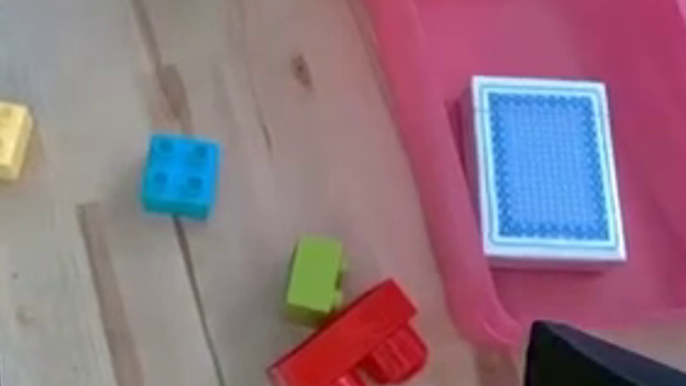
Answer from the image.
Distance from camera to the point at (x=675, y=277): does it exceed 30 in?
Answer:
No
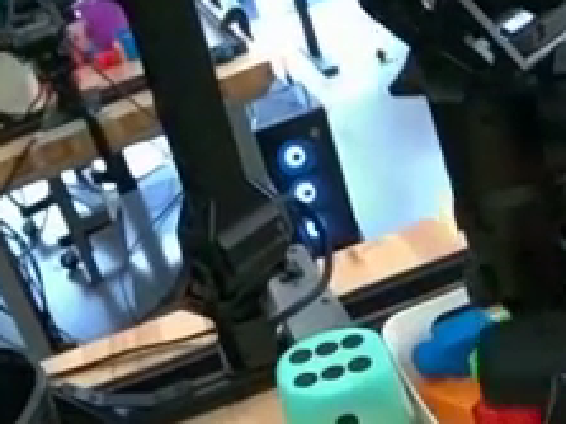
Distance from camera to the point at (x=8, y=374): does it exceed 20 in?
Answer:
Yes
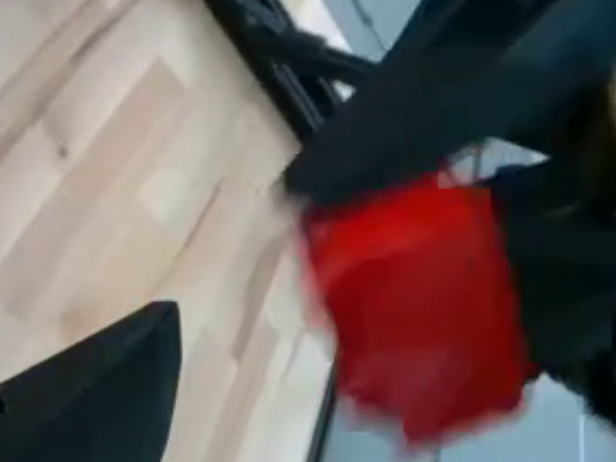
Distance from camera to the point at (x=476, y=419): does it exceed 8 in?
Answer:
No
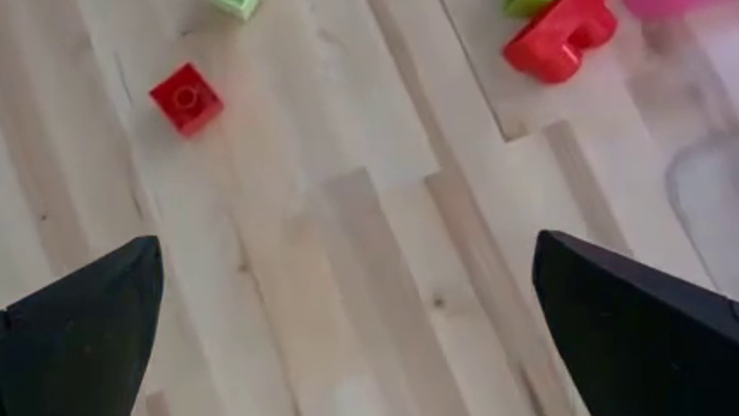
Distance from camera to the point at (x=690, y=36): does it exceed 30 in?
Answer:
No
